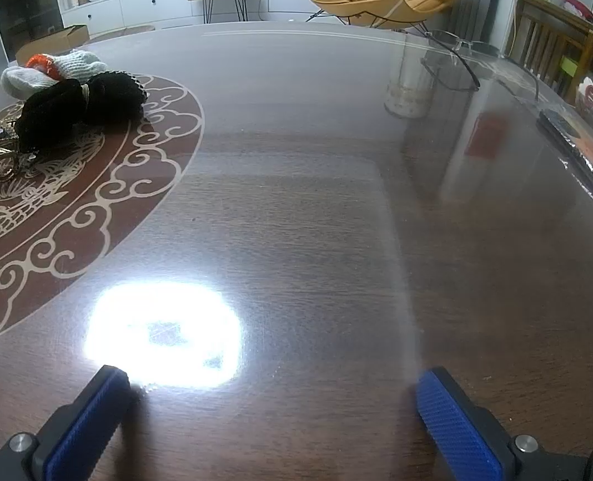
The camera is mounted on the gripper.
Tell me how far into the scene point [486, 330] sits, measured from the camera. (in centimetres)
12.3
In the actual world, point [361, 222] is how far from point [46, 405]? (in centimetres)
15.6
Give me the range from the camera to point [64, 36]. (in centimetres)
171.4
Tell me: point [261, 221] or point [46, 405], which is nearer the camera?
point [46, 405]
the camera and point [68, 434] less than 10 centimeters apart? (yes/no)
Yes.
